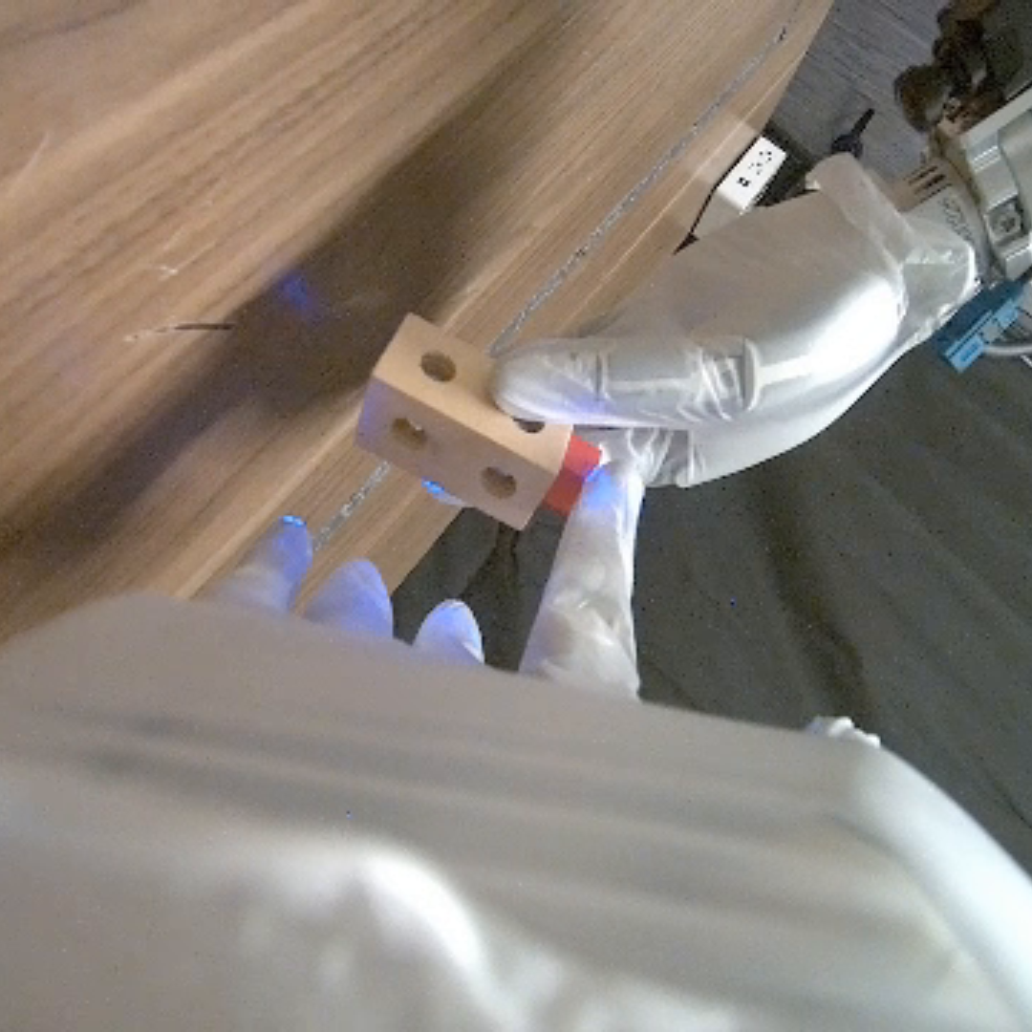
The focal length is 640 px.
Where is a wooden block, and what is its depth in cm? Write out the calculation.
Location: (437, 428)
Endpoints: (372, 372), (555, 474)
Size in the image = √((555 - 372)² + (474 - 372)²) = 210 px
Real size ≈ 6.1 cm
Distance = focal length × real size / size in the image = 640 × 6.1 / 210 = 18.6 cm
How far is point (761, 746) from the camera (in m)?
0.067
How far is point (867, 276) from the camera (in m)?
0.195
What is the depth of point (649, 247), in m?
0.711
